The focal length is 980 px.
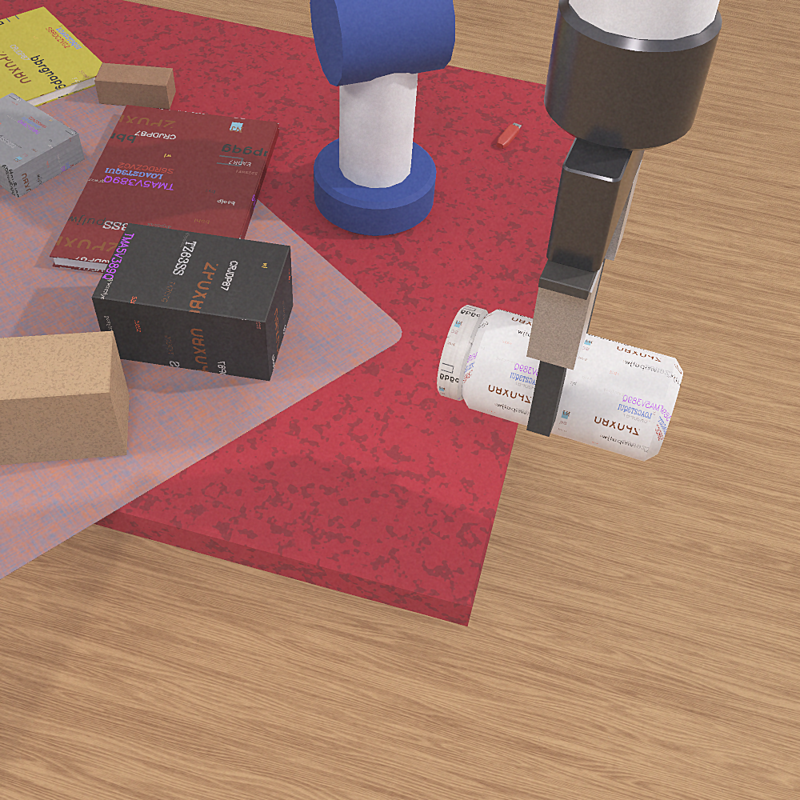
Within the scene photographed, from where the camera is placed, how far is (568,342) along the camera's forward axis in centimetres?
46.1

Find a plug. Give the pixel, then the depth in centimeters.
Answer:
(508,135), 87.3 centimeters

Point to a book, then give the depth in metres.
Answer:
[168, 181], 0.802 metres

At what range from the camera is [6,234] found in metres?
0.768

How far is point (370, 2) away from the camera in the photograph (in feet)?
2.146

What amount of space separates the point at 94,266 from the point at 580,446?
887 millimetres

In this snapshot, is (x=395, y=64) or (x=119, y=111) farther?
(x=119, y=111)

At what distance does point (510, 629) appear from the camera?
4.142 ft

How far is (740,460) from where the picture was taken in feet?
4.775

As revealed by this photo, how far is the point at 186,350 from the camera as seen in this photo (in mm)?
675

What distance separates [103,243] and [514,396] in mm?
379

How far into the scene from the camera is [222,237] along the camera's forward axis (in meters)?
0.689

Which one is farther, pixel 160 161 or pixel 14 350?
pixel 160 161

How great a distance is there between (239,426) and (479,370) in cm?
19.8

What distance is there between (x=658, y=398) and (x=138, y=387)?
0.356 metres

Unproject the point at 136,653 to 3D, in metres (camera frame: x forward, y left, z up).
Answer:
(1.215, 0.328, -0.315)

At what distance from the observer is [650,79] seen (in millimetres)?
382

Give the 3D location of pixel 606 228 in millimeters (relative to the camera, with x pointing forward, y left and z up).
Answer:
(414, -88, 73)

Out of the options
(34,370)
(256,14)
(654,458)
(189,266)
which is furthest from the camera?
(256,14)
